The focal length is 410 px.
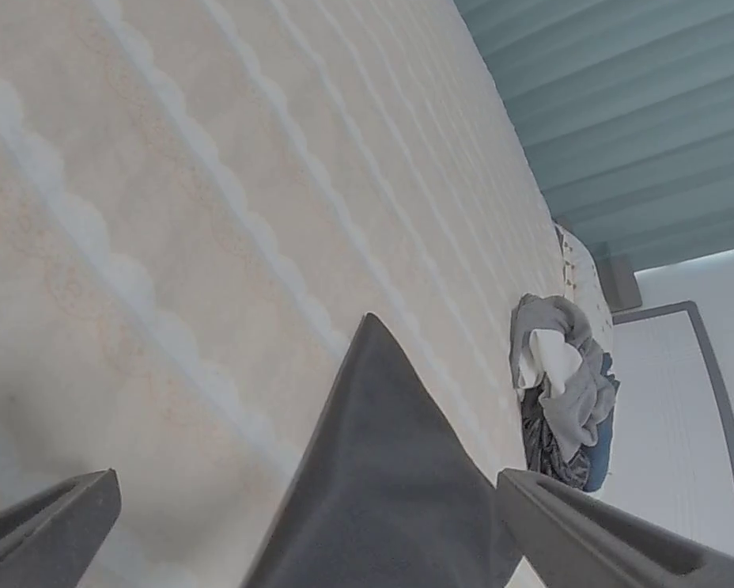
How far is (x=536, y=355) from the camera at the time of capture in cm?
54.7

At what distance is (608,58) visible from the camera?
1.277m

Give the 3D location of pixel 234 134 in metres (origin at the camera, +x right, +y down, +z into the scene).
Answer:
(-0.069, -0.085, 0.202)

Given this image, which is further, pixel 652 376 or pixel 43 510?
pixel 652 376

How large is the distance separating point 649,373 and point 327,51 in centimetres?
145.8

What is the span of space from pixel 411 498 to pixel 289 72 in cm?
29.5

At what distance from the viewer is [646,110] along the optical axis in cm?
133.7

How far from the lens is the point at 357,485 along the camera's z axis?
21.3 cm

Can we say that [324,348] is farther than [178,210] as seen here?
Yes

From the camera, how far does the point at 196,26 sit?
0.190 m

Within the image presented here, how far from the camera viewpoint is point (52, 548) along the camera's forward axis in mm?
55

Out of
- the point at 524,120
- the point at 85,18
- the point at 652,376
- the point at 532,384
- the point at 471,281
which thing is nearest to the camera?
the point at 85,18

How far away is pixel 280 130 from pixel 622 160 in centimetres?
170.9

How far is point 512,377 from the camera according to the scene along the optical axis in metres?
0.554

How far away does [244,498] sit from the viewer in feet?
0.535

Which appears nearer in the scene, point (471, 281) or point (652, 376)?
point (471, 281)

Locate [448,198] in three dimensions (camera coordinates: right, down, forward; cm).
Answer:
(9.5, -11.0, 47.1)

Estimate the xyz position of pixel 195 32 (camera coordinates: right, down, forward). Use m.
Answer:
(-0.091, -0.146, 0.190)

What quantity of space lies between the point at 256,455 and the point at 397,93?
0.385m

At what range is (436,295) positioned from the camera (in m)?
0.379

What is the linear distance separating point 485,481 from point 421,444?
0.145 m

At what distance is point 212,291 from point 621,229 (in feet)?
6.342

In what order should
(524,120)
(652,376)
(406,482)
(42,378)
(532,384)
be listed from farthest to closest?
1. (524,120)
2. (652,376)
3. (532,384)
4. (406,482)
5. (42,378)
